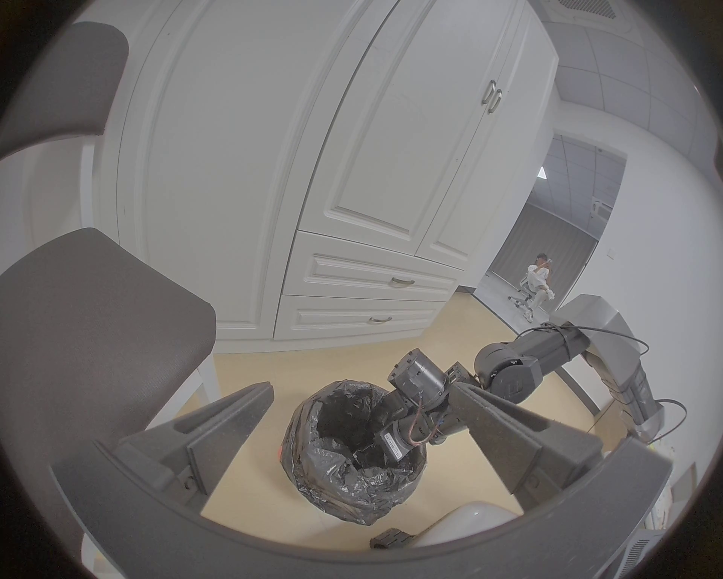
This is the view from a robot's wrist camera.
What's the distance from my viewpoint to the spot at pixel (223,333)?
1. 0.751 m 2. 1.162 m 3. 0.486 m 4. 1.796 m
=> 3
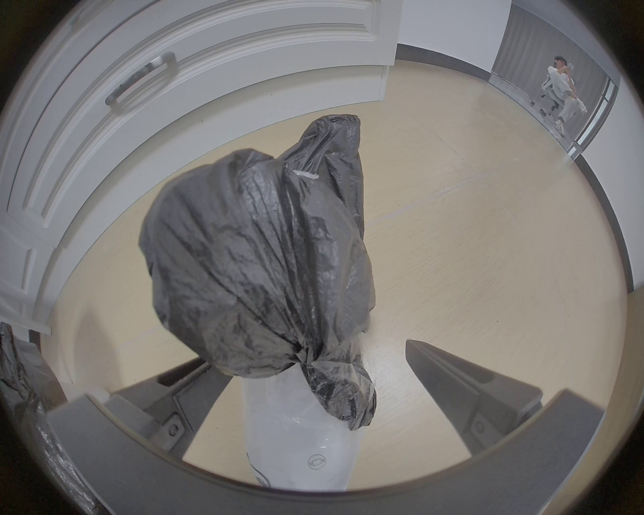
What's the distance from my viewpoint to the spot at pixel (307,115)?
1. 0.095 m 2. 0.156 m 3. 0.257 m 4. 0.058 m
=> 3
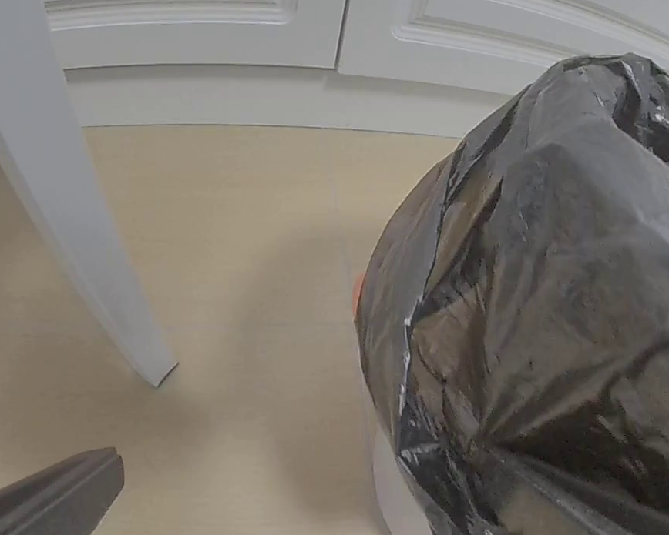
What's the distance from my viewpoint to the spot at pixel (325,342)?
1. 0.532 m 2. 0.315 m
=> 2
